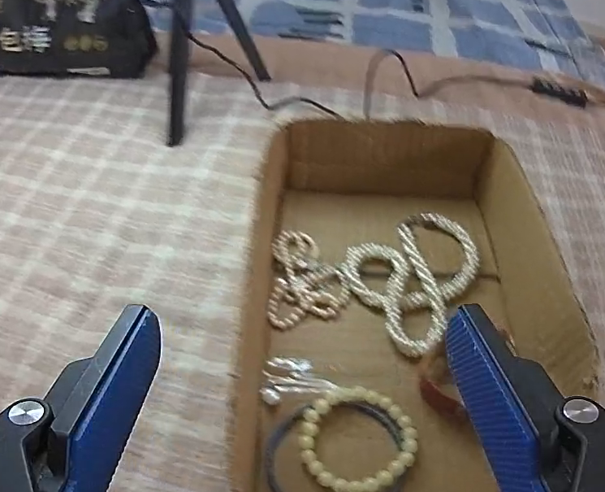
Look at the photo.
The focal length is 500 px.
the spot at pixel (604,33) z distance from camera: 55.0 inches
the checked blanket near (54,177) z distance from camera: 15.3 inches
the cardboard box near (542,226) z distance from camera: 11.0 inches
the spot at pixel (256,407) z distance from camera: 9.8 inches
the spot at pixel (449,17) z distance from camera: 26.4 inches
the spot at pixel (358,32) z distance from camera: 24.2 inches
